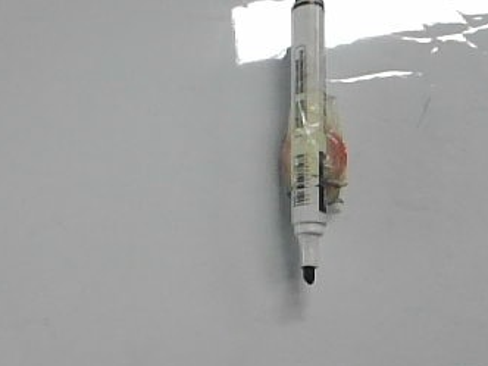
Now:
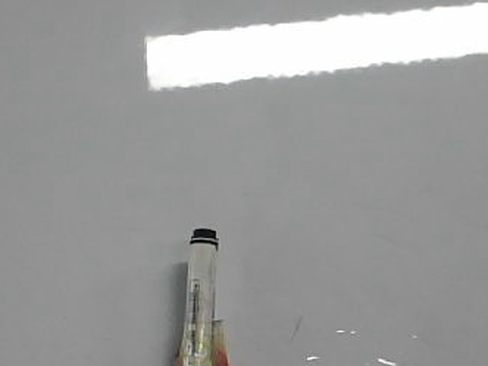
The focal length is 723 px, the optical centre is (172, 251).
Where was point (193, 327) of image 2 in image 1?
[301, 96]
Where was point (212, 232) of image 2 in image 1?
out of view
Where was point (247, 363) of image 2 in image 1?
[368, 151]
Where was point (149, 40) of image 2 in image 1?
out of view
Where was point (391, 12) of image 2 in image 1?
out of view
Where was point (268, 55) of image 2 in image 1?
out of view
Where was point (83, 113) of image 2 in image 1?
out of view
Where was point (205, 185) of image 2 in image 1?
out of view
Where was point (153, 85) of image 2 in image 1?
out of view
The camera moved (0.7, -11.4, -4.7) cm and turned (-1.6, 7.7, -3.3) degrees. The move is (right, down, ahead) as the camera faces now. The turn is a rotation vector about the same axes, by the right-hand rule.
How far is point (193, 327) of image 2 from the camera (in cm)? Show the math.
Match in image 1: (301, 96)
Lens distortion: small
With the camera's turn undone = (301, 96) rotated by (1.6, -7.7, 3.3) degrees = (212, 82)
Disparity in y = 82 − 327 = -245 px
Pixels from centre = 82 − 251 = -169 px
Depth = (focal length × move down − pixels from centre × move ahead) / disparity = (723 × (-11.4) − (-169) × (-4.7)) / (-245) = (-8242.2 − 794.3) / (-245) = -9036.5 / (-245) = 36.9 cm
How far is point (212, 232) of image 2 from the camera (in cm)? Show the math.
Match in image 1: out of view, so can't triangulate
Depth by eye ≈ 38.6 cm
